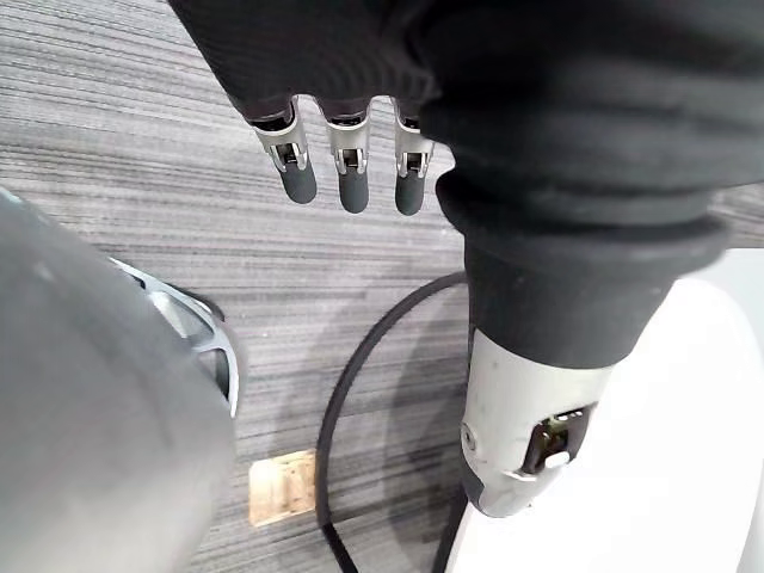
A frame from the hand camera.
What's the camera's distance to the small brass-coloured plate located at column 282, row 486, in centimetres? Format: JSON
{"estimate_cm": 63.2}
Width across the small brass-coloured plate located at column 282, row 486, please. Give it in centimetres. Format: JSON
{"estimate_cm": 10.9}
